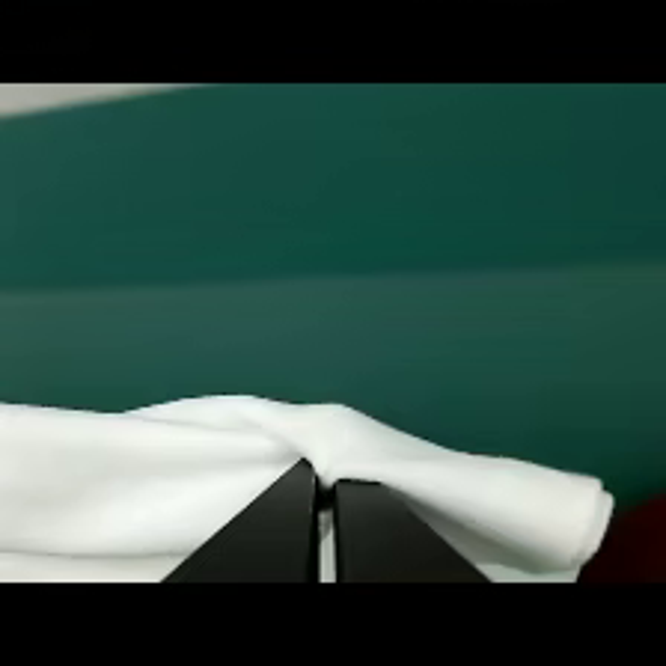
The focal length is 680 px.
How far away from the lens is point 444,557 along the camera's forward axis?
0.362 ft

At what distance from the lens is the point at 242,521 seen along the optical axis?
12.7 cm

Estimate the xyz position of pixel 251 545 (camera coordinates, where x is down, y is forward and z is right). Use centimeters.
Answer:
(3.0, 11.6, -0.6)

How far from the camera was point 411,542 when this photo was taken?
4.58 inches

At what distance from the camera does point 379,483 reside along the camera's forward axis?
153 millimetres

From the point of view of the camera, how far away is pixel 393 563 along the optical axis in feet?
0.357

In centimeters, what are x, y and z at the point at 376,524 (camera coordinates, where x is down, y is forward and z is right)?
(2.8, 12.4, 1.6)

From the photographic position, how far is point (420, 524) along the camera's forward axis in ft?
0.404

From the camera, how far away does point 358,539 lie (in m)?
0.120

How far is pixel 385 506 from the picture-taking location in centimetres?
13.2

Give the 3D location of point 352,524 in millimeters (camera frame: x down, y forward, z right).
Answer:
(29, 126, 12)

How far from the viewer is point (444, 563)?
0.108 m
